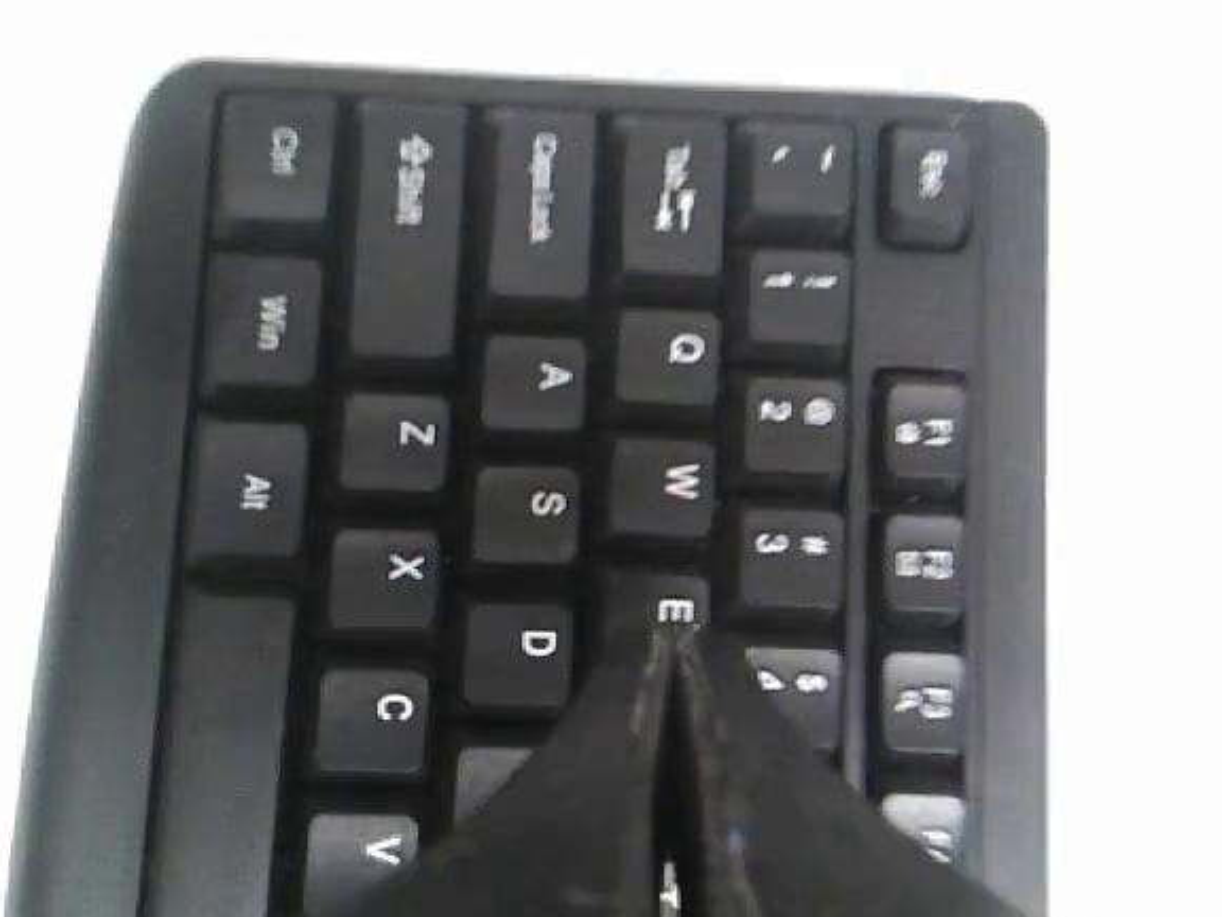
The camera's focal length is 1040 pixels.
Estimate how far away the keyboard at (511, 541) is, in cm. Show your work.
Real size ≈ 14.0 cm
Edge pixels: (62, 541), (1040, 541)
Size in pixels = 1040 - 62 = 978 px
Distance from the camera = focal length * real size / size in pixels = 1040 * 14.0 / 978 = 14.9 cm
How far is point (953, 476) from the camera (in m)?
0.151
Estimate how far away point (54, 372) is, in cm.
15.9
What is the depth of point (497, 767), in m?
0.142
